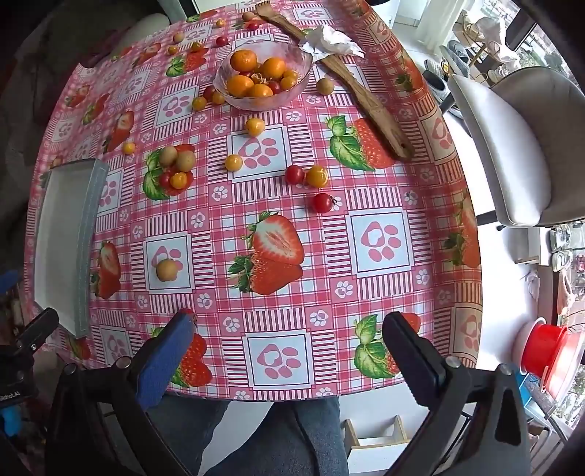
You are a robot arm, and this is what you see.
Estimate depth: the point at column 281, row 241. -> About 9.6 inches
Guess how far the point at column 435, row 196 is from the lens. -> About 9.0 inches
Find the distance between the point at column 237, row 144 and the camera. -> About 10.1 inches
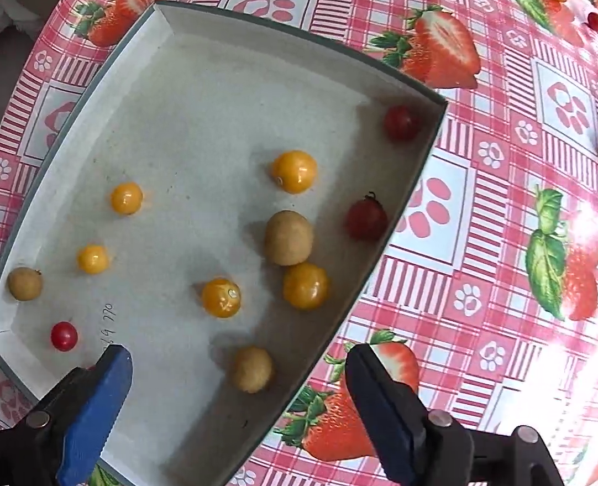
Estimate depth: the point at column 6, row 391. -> About 7.7 inches
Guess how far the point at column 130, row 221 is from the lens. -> About 7.9 inches
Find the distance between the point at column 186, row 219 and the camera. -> About 7.8 inches
